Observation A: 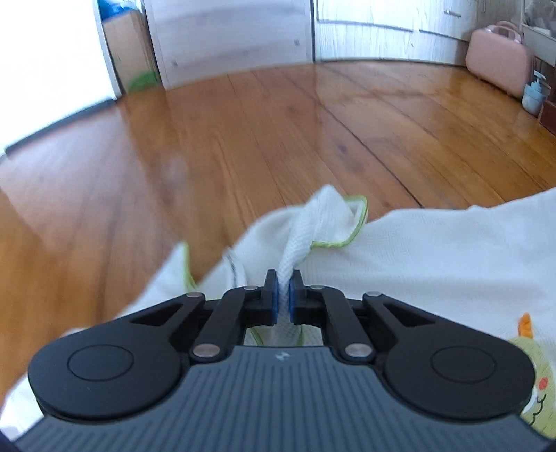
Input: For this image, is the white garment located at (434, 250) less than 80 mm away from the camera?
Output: No.
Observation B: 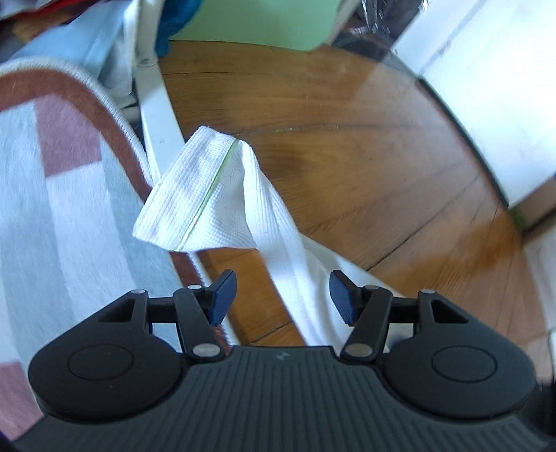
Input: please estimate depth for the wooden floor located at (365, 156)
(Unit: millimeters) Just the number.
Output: 381
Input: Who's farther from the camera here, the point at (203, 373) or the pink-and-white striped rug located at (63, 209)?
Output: pink-and-white striped rug located at (63, 209)
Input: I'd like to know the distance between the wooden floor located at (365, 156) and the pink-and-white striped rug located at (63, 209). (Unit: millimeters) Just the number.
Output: 392
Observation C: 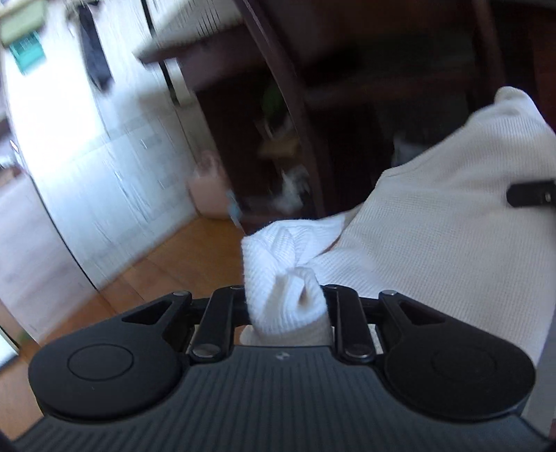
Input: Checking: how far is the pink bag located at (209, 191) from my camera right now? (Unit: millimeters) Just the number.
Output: 1089
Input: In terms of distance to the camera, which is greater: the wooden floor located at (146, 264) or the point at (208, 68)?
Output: wooden floor located at (146, 264)
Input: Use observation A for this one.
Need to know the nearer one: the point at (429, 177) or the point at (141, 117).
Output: point at (429, 177)
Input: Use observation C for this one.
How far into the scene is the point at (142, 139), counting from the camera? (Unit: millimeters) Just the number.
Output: 1011
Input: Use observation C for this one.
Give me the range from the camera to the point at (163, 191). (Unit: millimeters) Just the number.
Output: 1127
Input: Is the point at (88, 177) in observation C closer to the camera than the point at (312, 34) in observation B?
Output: No.
